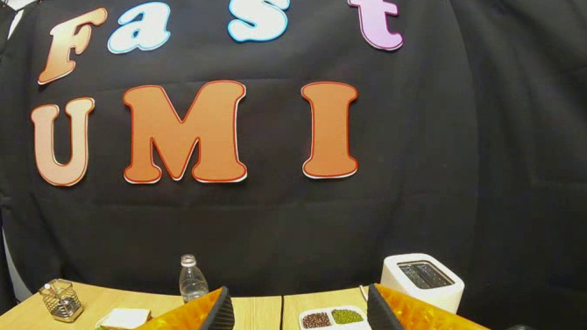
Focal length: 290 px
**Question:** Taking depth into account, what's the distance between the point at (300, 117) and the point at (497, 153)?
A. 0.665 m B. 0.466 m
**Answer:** A

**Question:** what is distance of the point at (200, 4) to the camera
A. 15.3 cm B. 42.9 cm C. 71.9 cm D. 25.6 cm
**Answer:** C

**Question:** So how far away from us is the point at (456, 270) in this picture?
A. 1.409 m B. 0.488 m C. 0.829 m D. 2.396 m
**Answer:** C

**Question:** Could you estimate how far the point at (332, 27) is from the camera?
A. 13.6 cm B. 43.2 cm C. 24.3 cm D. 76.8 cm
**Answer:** D

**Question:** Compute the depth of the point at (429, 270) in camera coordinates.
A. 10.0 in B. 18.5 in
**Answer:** B

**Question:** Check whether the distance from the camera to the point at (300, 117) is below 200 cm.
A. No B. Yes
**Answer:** B

